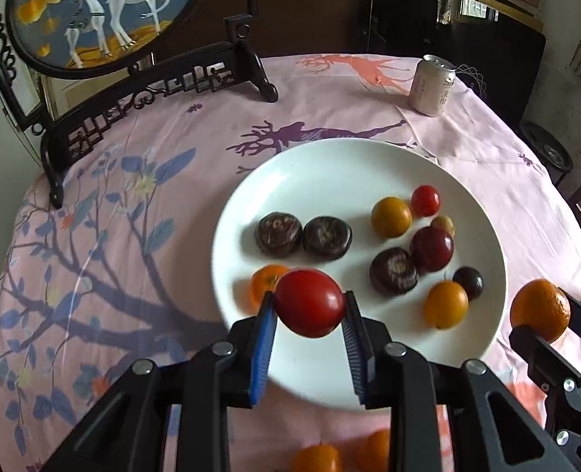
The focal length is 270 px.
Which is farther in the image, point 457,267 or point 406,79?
point 406,79

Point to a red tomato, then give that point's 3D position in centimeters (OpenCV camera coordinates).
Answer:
(310, 302), at (0.8, 2.7, 10.7)

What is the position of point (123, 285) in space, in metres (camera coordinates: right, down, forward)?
(-0.165, 0.049, 0.227)

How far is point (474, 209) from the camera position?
0.223m

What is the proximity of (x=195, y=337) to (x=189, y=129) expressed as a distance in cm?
28.2

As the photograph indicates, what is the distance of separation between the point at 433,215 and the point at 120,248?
321 mm

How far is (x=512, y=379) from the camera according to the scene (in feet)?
0.518

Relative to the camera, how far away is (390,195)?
10.39 inches

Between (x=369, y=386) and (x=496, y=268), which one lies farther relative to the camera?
(x=496, y=268)

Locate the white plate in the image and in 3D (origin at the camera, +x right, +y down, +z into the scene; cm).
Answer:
(308, 170), at (1.8, -6.6, 26.6)

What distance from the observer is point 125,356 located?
19.0cm

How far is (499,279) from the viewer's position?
182 mm

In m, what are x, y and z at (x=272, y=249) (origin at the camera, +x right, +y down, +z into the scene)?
(-0.014, 0.011, 0.215)

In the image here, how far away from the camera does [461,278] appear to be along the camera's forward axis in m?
0.190

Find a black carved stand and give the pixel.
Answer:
(101, 8)

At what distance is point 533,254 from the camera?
0.716ft

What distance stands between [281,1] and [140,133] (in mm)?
810

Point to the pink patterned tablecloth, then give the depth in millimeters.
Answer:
(132, 258), 241 millimeters

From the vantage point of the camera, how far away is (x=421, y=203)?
232 mm

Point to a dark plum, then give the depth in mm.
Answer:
(432, 248), 196 mm

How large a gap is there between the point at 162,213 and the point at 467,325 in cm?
31.2

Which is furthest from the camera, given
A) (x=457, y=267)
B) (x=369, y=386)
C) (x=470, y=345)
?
(x=457, y=267)

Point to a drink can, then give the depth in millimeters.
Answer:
[432, 85], 313 millimeters
